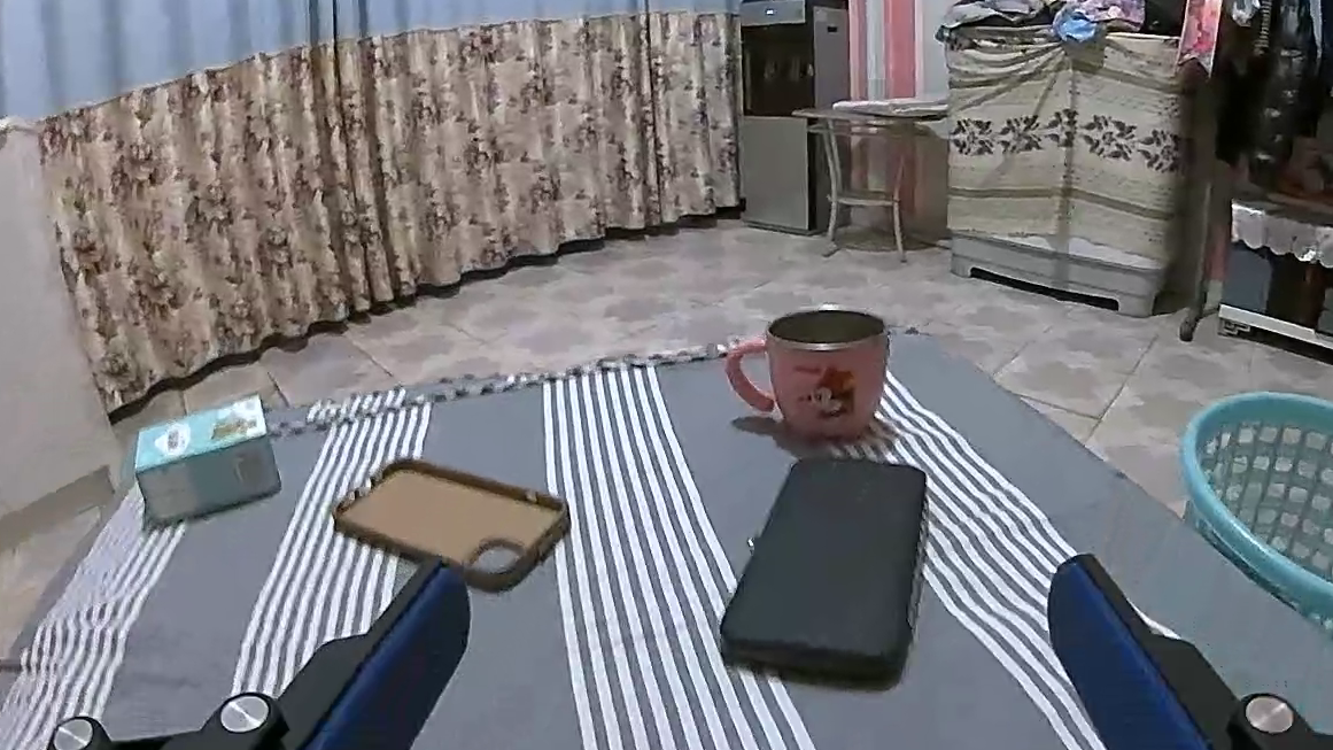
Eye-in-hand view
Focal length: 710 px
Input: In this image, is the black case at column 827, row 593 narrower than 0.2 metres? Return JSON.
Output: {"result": true}
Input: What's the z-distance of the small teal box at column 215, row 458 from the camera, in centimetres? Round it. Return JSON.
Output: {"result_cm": 37}
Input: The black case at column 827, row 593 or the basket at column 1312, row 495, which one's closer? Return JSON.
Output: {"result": "black case"}
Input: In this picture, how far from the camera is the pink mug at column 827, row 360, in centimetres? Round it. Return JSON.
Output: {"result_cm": 43}
